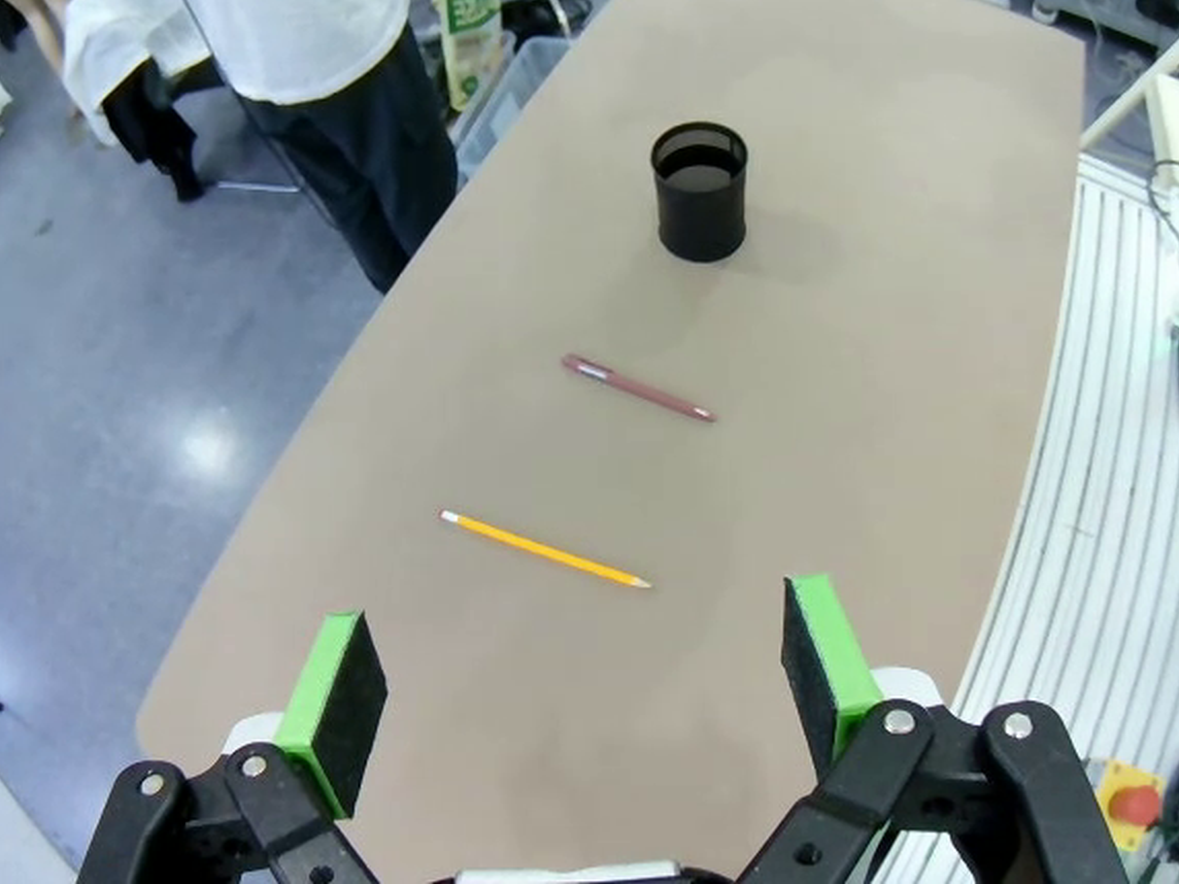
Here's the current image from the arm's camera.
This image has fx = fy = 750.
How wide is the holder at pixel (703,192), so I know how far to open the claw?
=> 76 millimetres
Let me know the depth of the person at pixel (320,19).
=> 951 millimetres
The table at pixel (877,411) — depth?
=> 584 millimetres
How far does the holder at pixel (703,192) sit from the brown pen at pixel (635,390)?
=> 174 millimetres
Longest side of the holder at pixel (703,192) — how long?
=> 127 millimetres
